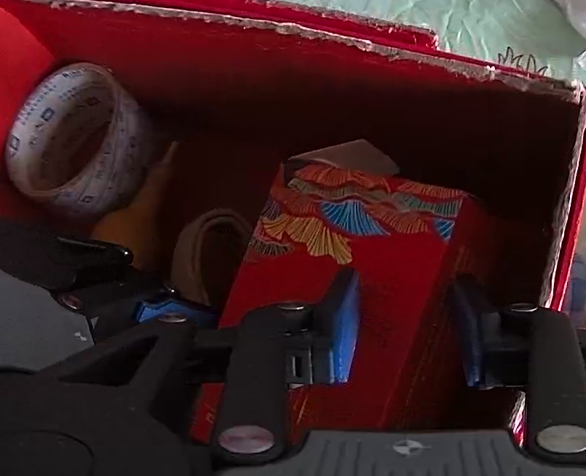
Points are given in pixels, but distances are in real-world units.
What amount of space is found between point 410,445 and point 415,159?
19.2cm

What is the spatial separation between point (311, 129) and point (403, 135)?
5.1 cm

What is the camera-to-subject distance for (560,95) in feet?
0.472

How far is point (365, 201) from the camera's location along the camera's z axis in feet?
0.484

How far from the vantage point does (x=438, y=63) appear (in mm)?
159

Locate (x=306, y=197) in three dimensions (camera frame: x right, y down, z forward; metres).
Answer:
(0.004, -0.012, 0.156)

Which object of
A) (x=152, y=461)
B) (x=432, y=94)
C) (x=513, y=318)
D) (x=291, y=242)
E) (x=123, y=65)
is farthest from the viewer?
(x=123, y=65)

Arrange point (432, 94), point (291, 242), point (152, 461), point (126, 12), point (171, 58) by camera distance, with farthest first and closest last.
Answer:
point (171, 58), point (126, 12), point (432, 94), point (291, 242), point (152, 461)

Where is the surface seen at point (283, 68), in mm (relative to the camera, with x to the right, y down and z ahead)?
(-5, -65, 204)

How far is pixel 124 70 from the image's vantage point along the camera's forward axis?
281mm

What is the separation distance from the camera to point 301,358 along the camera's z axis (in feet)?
0.315

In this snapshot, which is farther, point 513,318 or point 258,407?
point 513,318

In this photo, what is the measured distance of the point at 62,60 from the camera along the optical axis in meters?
0.316

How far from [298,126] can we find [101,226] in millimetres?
128

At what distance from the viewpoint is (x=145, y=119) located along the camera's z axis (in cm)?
31.0

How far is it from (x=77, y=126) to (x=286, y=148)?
0.158 m

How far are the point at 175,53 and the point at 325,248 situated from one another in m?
0.131

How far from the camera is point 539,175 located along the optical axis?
0.200m

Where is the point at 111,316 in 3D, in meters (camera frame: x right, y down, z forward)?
(-0.053, 0.024, 0.152)

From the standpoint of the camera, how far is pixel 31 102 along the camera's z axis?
30.5 centimetres

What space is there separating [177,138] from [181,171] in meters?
0.022

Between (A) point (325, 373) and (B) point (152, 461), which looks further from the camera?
(A) point (325, 373)
